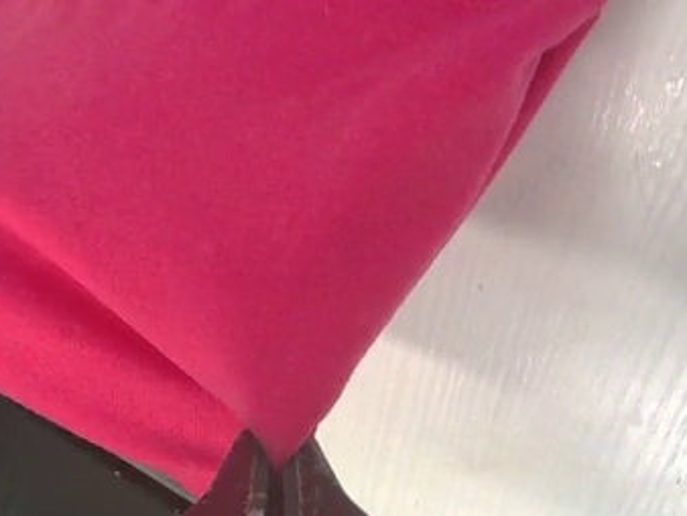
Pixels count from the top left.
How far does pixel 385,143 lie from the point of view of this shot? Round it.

18 centimetres

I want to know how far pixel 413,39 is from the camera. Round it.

21 centimetres

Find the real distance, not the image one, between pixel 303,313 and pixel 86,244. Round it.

5 centimetres

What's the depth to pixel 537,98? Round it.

23 centimetres

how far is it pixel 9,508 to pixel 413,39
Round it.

33 centimetres

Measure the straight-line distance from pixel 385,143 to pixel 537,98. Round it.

7 centimetres

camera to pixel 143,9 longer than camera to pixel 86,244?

yep

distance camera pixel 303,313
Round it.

15 centimetres

